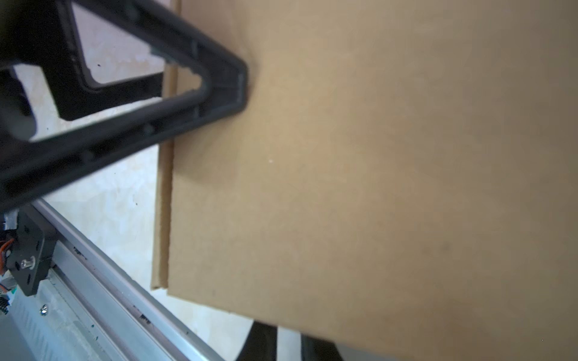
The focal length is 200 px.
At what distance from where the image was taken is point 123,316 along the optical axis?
168 mm

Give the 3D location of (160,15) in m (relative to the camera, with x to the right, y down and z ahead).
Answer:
(-0.033, -0.040, 0.052)

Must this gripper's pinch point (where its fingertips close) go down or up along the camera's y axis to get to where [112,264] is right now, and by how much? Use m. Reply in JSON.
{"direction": "down", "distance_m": 0.019}

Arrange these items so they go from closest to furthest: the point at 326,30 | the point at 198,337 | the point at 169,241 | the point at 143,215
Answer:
1. the point at 326,30
2. the point at 169,241
3. the point at 198,337
4. the point at 143,215

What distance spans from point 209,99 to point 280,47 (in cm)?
2.9

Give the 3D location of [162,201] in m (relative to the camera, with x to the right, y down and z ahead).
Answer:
(-0.051, 0.008, 0.084)

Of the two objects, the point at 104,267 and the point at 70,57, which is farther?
the point at 104,267

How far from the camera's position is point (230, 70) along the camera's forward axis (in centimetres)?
6.4

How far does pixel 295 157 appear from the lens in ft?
0.216

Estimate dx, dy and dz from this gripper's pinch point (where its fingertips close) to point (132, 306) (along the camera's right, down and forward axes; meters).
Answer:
(-0.128, 0.045, 0.071)

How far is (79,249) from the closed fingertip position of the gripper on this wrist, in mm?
236

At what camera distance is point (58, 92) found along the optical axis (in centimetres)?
9.5

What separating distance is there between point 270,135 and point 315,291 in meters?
0.050

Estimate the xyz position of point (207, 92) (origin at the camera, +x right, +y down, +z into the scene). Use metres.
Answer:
(-0.025, -0.026, 0.063)

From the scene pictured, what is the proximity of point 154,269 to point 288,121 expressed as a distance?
0.265 ft

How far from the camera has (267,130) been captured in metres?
0.068

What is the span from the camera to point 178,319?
14.5 cm

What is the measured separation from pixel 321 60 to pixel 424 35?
2.7 cm

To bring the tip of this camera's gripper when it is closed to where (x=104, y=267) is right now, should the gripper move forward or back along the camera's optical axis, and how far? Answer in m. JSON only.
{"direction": "forward", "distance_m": 0.088}

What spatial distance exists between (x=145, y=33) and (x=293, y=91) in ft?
0.135

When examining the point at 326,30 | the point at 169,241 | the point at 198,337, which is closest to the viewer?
the point at 326,30

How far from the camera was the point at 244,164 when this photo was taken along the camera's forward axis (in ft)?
0.235

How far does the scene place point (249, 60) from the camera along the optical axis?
2.82 inches

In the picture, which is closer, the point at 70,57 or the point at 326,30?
the point at 326,30

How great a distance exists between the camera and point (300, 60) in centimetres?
6.4

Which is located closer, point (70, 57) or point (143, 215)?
point (70, 57)

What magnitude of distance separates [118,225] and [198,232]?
15.3cm
